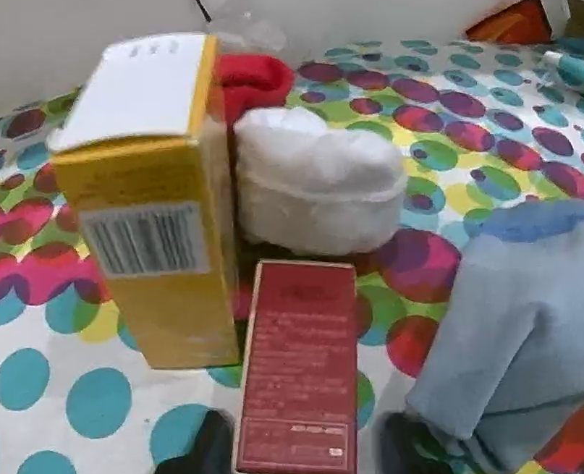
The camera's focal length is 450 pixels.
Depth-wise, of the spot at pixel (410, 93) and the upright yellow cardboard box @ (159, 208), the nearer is the upright yellow cardboard box @ (159, 208).
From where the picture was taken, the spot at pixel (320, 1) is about 278 millimeters away.
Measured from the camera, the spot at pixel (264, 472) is 87 millimeters away.
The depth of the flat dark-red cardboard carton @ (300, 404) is 97 millimeters.
